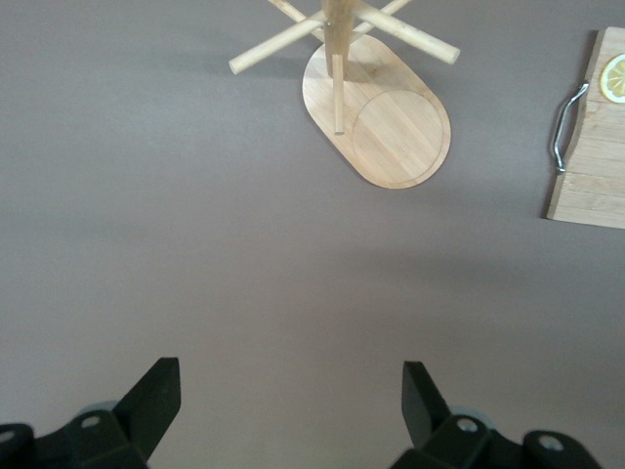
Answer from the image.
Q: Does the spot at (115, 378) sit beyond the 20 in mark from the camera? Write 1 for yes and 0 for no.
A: 1
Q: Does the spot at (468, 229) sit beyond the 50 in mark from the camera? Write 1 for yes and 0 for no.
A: 0
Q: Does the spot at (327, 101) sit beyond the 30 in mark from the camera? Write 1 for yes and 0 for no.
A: 0
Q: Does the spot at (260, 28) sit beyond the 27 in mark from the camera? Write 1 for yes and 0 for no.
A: 0
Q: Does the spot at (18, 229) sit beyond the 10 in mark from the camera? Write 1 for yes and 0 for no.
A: 1
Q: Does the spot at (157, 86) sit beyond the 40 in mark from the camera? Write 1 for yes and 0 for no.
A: 0
